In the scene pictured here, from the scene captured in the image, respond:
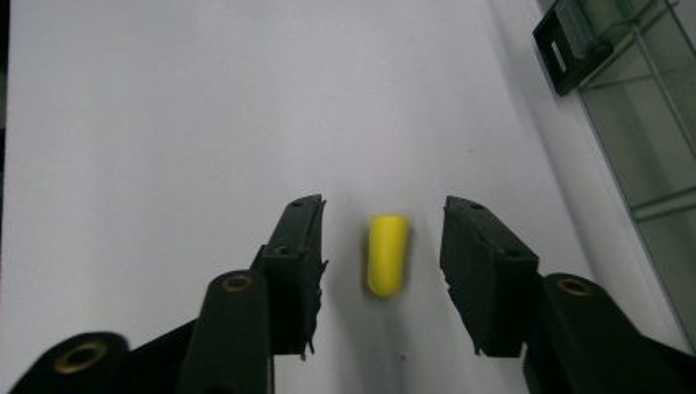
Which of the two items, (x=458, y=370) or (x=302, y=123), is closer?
(x=458, y=370)

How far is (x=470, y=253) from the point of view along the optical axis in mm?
78

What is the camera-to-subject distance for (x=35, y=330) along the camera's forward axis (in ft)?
0.397

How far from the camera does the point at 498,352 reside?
71 mm

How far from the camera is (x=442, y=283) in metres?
0.117

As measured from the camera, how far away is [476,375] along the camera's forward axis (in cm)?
10.9

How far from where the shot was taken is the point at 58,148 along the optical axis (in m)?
0.138

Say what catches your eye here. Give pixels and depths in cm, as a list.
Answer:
- yellow earplug [389, 253]: 10.9 cm

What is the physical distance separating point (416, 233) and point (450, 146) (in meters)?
0.034

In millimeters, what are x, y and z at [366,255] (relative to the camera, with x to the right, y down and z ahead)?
(7, 20, 120)

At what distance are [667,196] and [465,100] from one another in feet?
0.219

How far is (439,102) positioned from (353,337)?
0.088m

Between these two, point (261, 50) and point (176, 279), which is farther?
point (261, 50)

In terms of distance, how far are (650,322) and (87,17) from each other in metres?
0.240

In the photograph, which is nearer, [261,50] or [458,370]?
[458,370]

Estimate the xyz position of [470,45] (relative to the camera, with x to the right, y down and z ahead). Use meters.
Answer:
(0.048, -0.059, 0.138)

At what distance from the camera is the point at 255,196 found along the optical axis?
128 mm

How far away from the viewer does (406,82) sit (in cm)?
13.6
